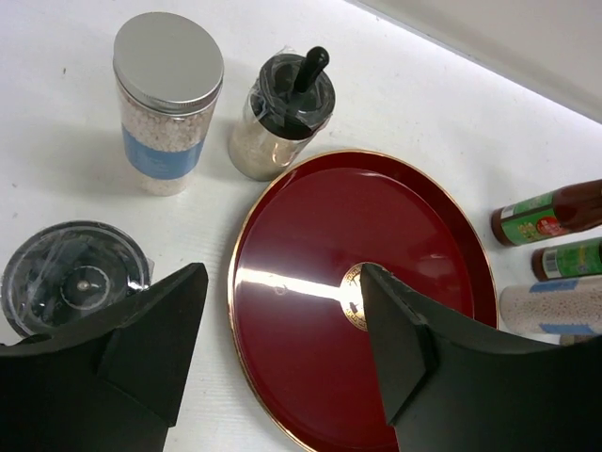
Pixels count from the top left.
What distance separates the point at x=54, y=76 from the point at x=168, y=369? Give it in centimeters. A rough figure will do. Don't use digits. Thirty-two centimetres
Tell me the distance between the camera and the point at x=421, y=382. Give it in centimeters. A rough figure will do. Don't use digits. Eight centimetres
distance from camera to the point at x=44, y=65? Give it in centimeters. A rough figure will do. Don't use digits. Thirty-two centimetres
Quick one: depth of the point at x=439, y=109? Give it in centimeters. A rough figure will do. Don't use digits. Forty-nine centimetres
